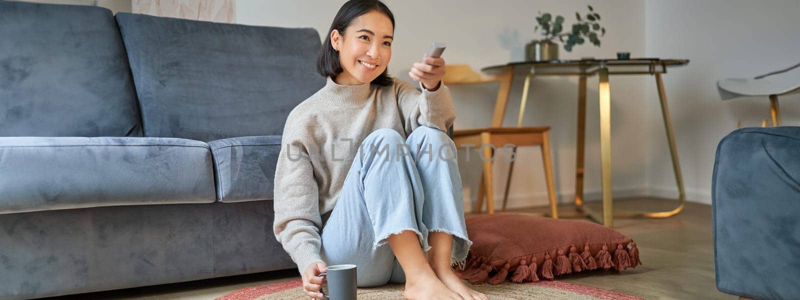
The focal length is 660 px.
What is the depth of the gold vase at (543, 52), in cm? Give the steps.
Endpoints: (524, 50), (559, 50)
Actual size ≈ 17.0 cm
Size in the image = 559 - 524 = 35 px
Distance from the camera = focal length * actual size / size in the image = 660 * 17.0 / 35 = 320.6 cm
